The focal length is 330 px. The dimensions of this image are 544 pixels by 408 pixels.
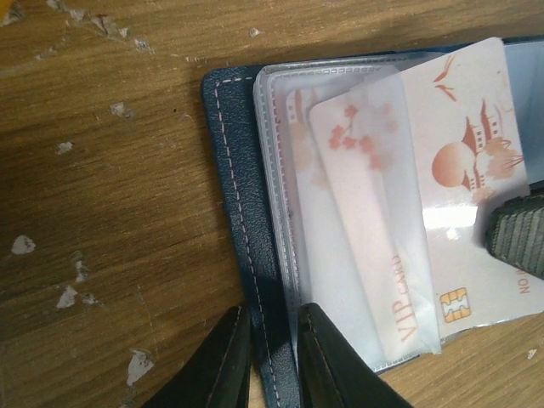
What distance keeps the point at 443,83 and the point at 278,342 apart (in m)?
0.085

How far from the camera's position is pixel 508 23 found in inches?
4.83

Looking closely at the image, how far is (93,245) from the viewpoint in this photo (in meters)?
0.082

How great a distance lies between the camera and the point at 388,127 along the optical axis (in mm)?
89

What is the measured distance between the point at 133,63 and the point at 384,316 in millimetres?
98

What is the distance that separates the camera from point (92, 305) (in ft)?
0.272

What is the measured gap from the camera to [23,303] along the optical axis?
78 mm

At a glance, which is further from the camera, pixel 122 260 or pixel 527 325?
pixel 527 325

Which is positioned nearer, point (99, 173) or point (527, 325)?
point (99, 173)

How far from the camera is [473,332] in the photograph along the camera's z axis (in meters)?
0.133

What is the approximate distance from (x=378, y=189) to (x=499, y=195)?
0.037 m

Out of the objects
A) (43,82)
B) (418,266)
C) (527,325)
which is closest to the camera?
(43,82)

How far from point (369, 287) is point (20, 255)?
90 mm

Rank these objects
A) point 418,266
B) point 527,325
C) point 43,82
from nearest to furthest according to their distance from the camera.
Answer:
point 43,82
point 418,266
point 527,325

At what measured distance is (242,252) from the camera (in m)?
0.091

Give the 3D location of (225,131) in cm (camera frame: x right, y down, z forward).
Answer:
(-1.2, -2.0, 8.5)

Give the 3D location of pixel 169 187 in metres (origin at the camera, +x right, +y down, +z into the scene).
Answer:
(-0.026, -0.005, 0.087)

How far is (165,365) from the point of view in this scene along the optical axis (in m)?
0.091

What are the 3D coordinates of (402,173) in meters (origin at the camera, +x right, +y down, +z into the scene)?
(0.036, -0.009, 0.092)

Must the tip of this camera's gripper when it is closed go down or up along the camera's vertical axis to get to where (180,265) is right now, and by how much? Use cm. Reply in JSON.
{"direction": "up", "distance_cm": 1.9}

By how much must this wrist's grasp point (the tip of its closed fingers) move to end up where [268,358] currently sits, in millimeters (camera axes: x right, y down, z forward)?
(-2, 10, 2)

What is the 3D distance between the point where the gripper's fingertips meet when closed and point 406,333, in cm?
4.3

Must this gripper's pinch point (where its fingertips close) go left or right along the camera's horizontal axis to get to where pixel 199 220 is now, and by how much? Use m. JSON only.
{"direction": "left", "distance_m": 0.020}

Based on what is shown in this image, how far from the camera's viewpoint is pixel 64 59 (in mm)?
76

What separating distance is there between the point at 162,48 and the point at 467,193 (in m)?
0.092

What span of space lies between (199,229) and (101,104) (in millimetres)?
39

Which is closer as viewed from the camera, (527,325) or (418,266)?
(418,266)
